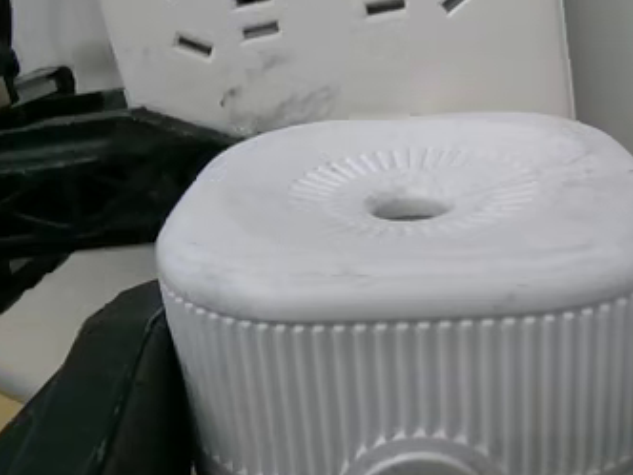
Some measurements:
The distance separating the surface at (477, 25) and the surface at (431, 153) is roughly 0.04 metres.
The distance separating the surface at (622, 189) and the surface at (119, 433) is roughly 0.06 metres.
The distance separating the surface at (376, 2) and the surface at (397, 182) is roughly 0.05 metres.
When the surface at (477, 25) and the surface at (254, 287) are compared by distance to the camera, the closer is the surface at (254, 287).
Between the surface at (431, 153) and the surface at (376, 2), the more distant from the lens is the surface at (376, 2).
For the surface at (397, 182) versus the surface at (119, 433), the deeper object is the surface at (397, 182).
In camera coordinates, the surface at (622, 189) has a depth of 0.08 metres.
